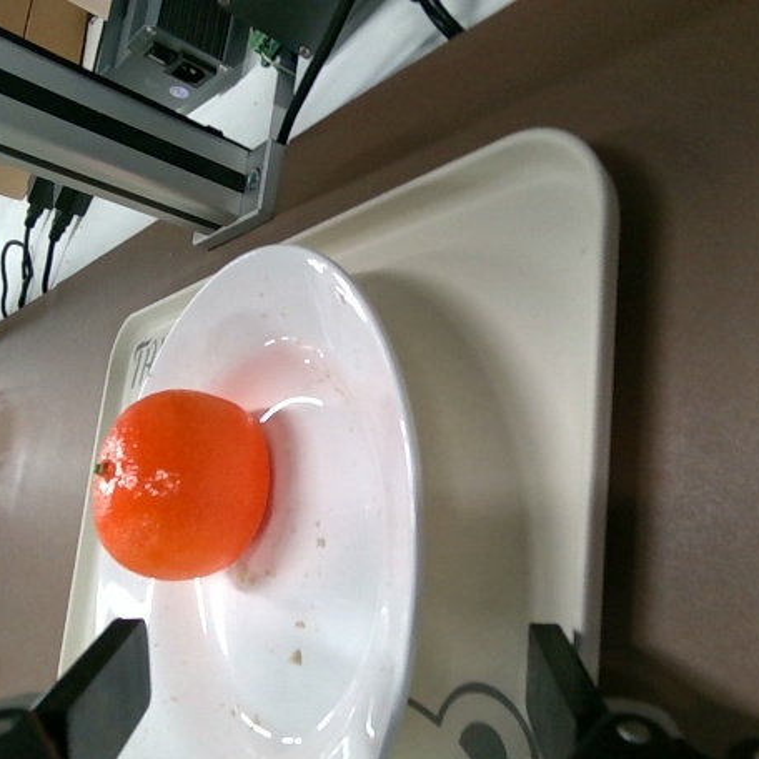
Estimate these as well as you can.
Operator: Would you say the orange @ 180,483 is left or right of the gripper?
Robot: left
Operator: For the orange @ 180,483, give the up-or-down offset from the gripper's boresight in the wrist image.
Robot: up by 0.023 meters
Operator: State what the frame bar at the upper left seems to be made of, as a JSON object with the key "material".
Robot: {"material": "metal"}
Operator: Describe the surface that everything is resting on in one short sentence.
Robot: It is a plain, matte brown tabletop.
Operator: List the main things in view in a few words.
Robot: Orange fruit, white dish, cream tray, gripper fingers, frame bar, black cables
